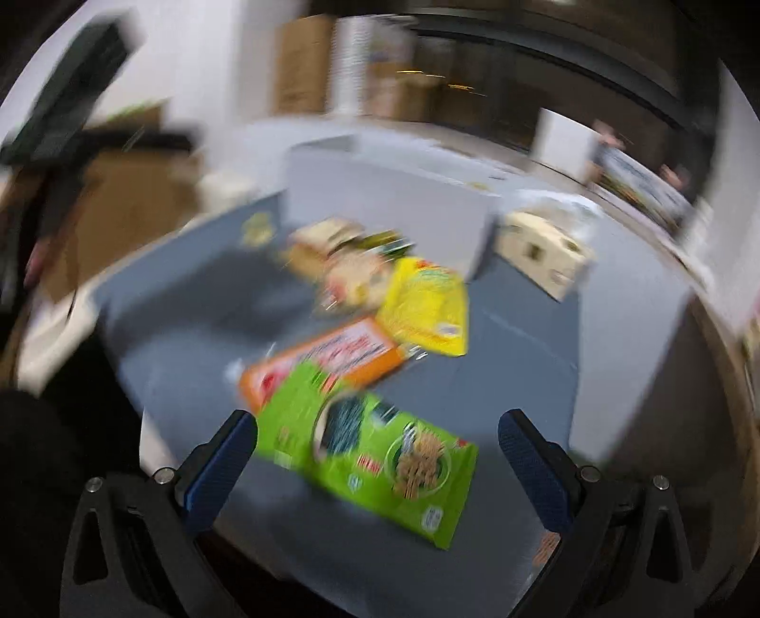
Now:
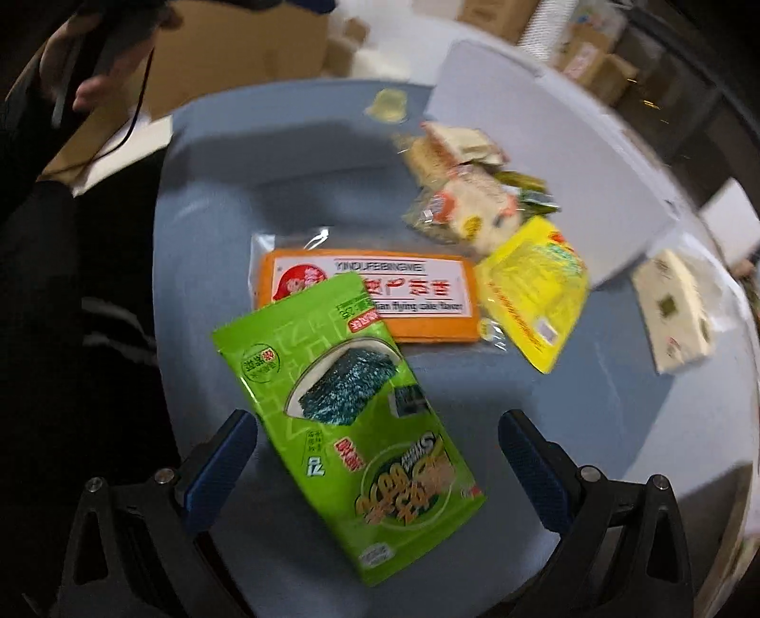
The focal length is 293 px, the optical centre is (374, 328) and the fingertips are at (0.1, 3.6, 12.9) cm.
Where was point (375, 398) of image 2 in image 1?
[364, 421]
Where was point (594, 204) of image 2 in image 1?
[436, 224]
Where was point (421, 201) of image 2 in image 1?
[318, 295]
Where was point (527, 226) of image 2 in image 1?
[397, 269]
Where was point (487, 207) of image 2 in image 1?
[364, 273]
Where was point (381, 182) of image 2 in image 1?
[285, 296]
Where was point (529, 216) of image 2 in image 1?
[395, 262]
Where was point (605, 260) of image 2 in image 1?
[466, 256]
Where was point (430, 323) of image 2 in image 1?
[370, 365]
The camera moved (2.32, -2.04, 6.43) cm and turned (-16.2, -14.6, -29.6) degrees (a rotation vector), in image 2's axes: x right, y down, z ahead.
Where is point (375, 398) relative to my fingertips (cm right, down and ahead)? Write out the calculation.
Same point in image 1: (364, 421)
Lens distortion: small
Without the rotation = (364, 421) rotated by (16.2, 14.6, 29.6) degrees = (413, 341)
Parallax in y = 341 - 398 = -57 px
Pixels from centre = 341 - 328 = 13 px
Depth = (focal length * move down - pixels from centre * move ahead) / parallax = (293 * (-2.04) - 13 * 6.43) / (-57) = (-597.72 - 83.59) / (-57) = -681.31 / (-57) = 12.0 cm
Right of the camera = (x - centre x) * depth / focal length = (375 - 374) * 12.0 / 293 = 0.0 cm
Down from the camera = (y - centre y) * depth / focal length = (398 - 328) * 12.0 / 293 = 2.9 cm
Offset = (right, down, depth) - fingertips = (0.0, 2.9, 12.0) - (0.1, 3.6, 12.9) = (-0.1, -0.7, -0.9) cm
Between the fingers? yes
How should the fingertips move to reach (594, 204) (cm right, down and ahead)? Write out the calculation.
Same point in image 1: (436, 224)
Lens distortion: too large to triangulate
Estimated depth ~ 18.3 cm
Right of the camera ~ 19.1 cm
Down from the camera ~ -10.8 cm
Offset = (right, down, depth) - fingertips = (19.1, -10.8, 18.3) - (0.1, 3.6, 12.9) = (19.0, -14.4, 5.4) cm
Between the fingers? no
